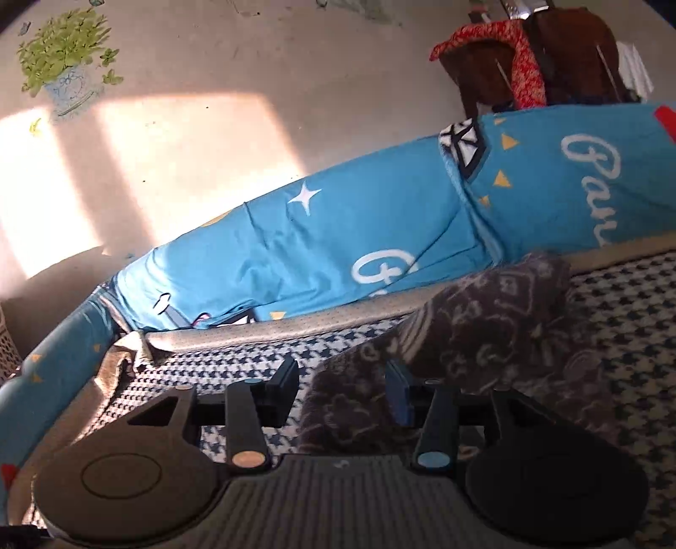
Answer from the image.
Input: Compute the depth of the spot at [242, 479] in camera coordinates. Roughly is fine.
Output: About 0.05 m.
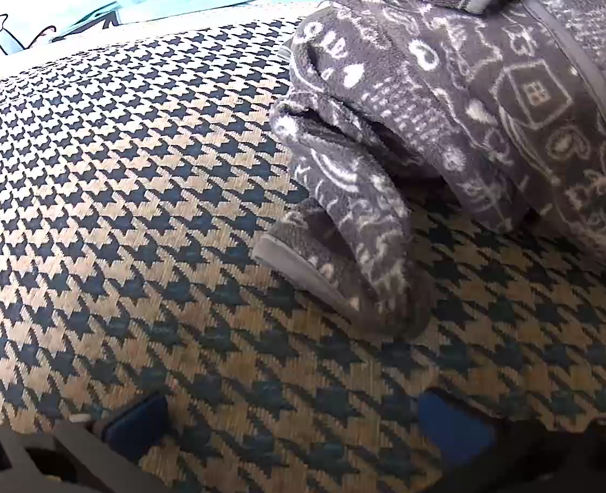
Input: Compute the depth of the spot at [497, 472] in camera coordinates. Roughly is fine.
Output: About 0.06 m.
